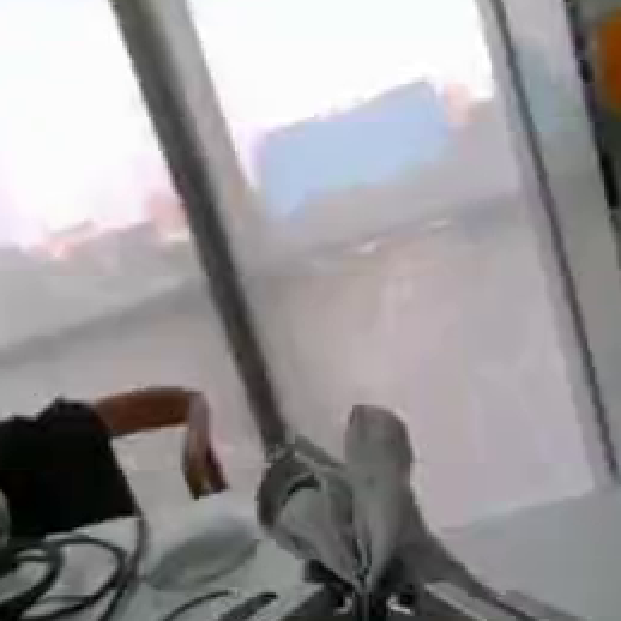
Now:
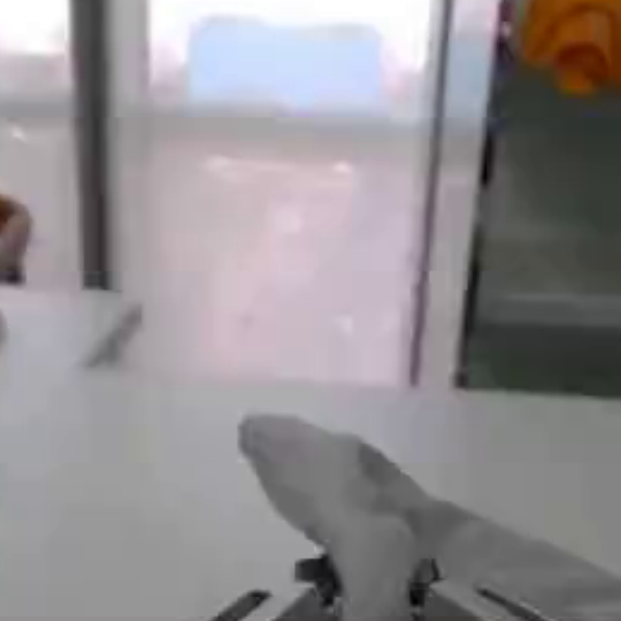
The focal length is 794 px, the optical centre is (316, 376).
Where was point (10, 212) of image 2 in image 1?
[187, 400]
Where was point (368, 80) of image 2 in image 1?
[460, 165]
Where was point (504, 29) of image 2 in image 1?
[593, 98]
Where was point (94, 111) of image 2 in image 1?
[227, 283]
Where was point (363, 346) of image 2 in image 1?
[541, 408]
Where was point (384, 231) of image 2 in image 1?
[524, 294]
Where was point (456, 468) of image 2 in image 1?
out of view
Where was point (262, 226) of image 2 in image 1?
[407, 330]
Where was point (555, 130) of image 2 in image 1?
out of view
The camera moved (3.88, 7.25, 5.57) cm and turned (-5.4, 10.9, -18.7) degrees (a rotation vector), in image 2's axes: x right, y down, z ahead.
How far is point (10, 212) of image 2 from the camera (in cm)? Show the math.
Match in image 1: (187, 400)
Lens distortion: small
Corrected for the turn = (187, 400) rotated by (5.4, -10.9, 18.7) degrees = (38, 255)
Disparity in y = 255 − 212 = 43 px
Pixels from centre = 255 − 376 = -121 px
Depth = (focal length × move down − pixels from centre × move ahead) ÷ disparity = (794 × 7.25 − (-121) × 5.57) ÷ 43 = (5756.5 − (-673.97)) ÷ 43 = 6430.47 ÷ 43 = 149.5 cm
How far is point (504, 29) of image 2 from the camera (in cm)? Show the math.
Match in image 1: (593, 98)
Lens distortion: small
Corrected for the turn = (593, 98) rotated by (5.4, -10.9, 18.7) degrees = (524, 109)
Disparity in y = 109 − 29 = 80 px
Pixels from centre = 109 − 376 = -267 px
Depth = (focal length × move down − pixels from centre × move ahead) ÷ disparity = (794 × 7.25 − (-267) × 5.57) ÷ 80 = (5756.5 − (-1487.19)) ÷ 80 = 7243.69 ÷ 80 = 90.5 cm
